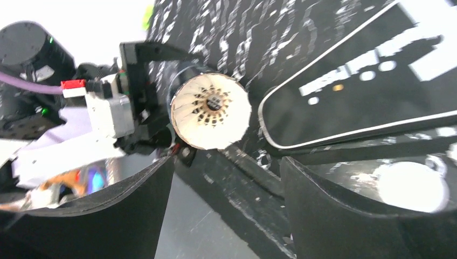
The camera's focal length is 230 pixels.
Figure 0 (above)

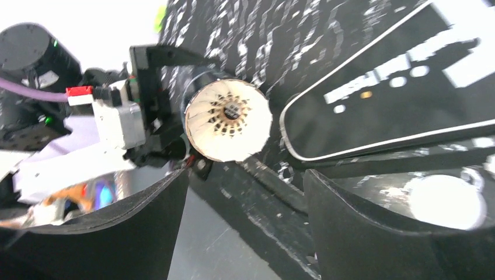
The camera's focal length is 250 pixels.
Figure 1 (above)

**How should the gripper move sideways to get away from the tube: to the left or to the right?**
right

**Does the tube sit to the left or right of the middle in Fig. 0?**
left

